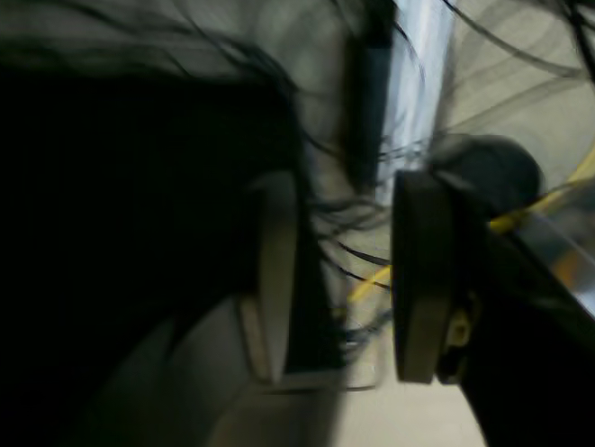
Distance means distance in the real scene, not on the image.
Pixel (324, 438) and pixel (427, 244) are 25.8 cm apart.
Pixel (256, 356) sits 9.6 cm from the camera.
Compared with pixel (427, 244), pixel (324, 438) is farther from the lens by 22.2 cm.
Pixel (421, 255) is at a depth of 8.4 cm.
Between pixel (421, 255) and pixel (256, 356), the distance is 3.8 cm.
